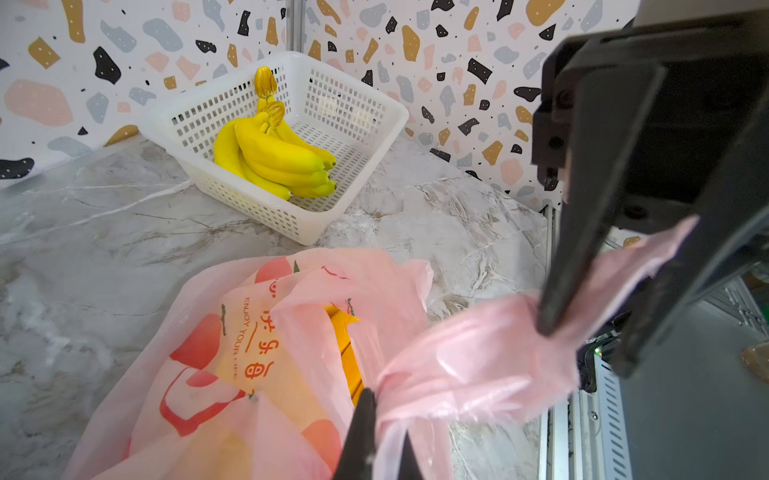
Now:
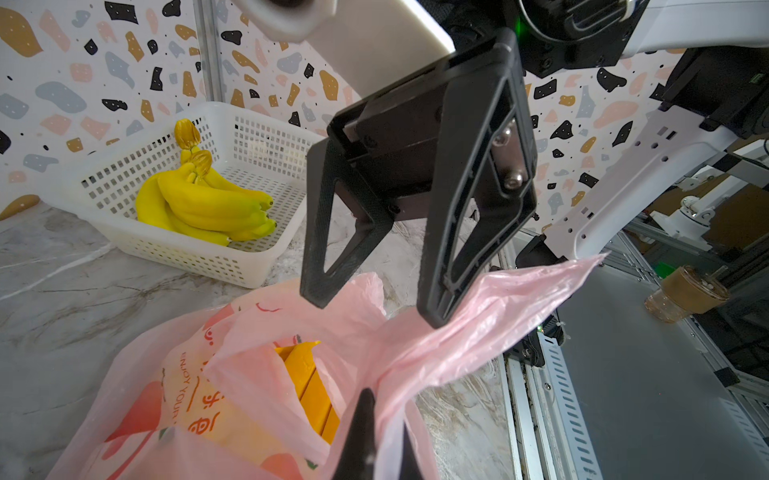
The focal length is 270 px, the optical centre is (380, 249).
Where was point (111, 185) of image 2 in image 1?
[195, 125]
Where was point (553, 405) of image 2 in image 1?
[597, 437]
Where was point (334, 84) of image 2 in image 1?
[416, 42]
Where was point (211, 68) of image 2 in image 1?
[294, 16]
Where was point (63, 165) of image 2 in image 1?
[159, 101]
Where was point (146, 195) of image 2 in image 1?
[223, 139]
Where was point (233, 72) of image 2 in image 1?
[315, 21]
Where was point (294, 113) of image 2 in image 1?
[369, 71]
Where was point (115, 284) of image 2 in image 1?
[190, 217]
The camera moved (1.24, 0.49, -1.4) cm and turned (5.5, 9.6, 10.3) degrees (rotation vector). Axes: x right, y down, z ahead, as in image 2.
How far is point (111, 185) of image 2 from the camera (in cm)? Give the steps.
Match in image 1: (195, 125)
Lens distortion: small
Corrected for the turn = (195, 125) rotated by (-5.5, -9.6, -10.3) degrees = (108, 182)
Shift in x = 108 - 111 = -3 px, too small to triangulate
Depth ≈ 35.1 cm
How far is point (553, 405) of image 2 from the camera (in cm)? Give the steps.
Match in image 1: (597, 437)
Lens distortion: small, but non-square pixels can throw off triangulation
Depth ≈ 40.1 cm
